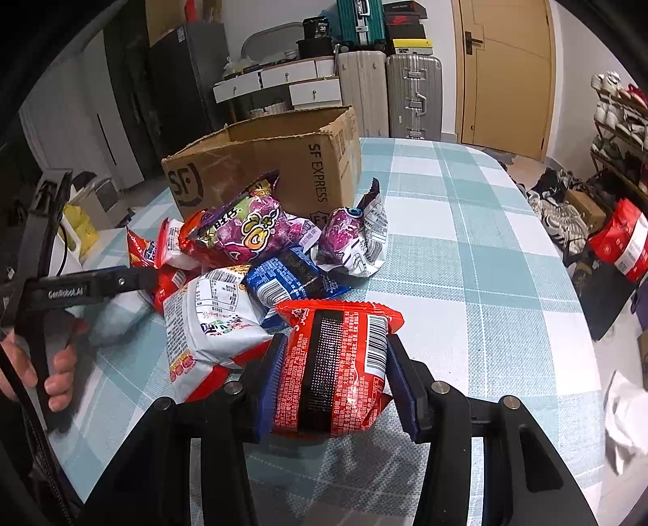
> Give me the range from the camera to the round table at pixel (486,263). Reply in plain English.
The distance from the camera to the round table at pixel (486,263) is 19.4cm.
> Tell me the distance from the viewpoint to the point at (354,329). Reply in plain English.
The camera is separated from the point at (354,329) by 10.6cm.
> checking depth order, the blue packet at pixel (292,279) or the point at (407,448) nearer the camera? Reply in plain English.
Comparing the blue packet at pixel (292,279) and the point at (407,448), the smaller distance from the camera belongs to the point at (407,448).
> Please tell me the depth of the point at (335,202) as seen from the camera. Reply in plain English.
Looking through the camera, the point at (335,202) is about 20.1cm away.
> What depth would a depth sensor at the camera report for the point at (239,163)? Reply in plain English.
The point at (239,163) has a depth from the camera of 18.7cm.
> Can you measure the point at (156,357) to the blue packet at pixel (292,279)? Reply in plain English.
The point at (156,357) and the blue packet at pixel (292,279) sit about 14.1cm from each other.
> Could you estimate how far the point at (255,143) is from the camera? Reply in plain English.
The camera is separated from the point at (255,143) by 17.1cm.
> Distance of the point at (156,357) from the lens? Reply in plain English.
The range from the camera to the point at (156,357) is 16.6cm.
